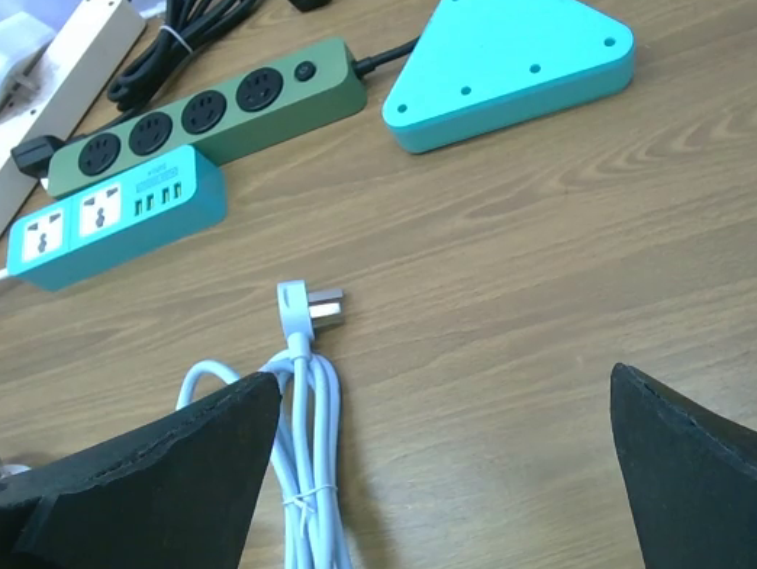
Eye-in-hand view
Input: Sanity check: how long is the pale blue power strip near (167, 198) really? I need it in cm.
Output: 16.5
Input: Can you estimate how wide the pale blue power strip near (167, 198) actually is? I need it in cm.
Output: 5.6
